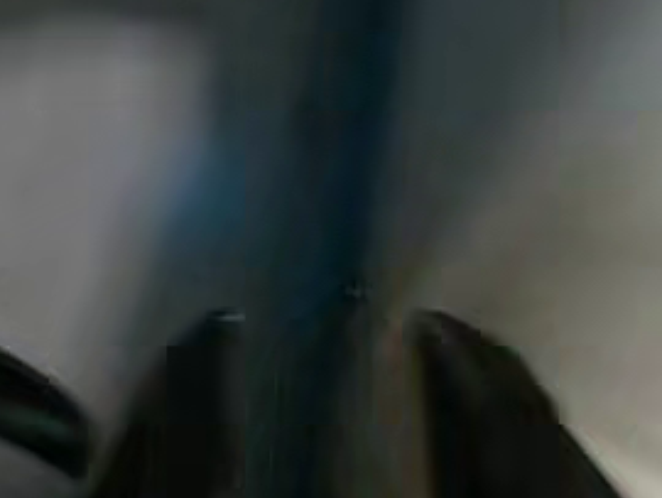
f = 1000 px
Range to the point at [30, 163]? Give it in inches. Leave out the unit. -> 23.4
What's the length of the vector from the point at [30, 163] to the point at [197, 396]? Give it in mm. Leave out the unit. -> 534
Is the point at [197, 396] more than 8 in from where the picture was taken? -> No.
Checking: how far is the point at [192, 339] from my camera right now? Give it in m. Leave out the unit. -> 0.103
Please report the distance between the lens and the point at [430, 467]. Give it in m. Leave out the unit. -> 0.103
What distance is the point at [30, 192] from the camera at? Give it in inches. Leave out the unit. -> 23.5
